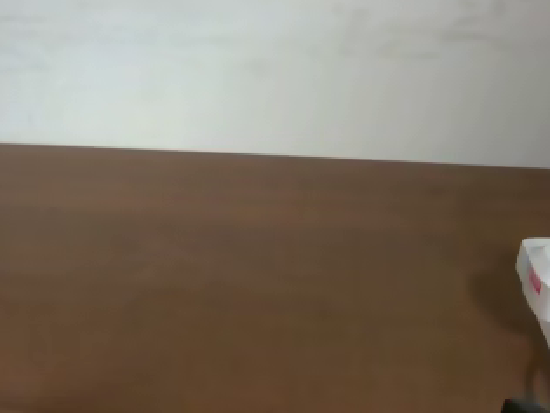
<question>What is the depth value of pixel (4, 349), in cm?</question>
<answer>The depth is 35.0cm.</answer>
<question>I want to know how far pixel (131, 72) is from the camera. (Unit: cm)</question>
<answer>59.8cm or so.</answer>
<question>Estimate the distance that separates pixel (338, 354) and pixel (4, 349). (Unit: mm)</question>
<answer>214mm or so.</answer>
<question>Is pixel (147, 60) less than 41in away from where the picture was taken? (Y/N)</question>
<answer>Y</answer>
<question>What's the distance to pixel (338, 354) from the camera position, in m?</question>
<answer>I'd say 0.355m.</answer>
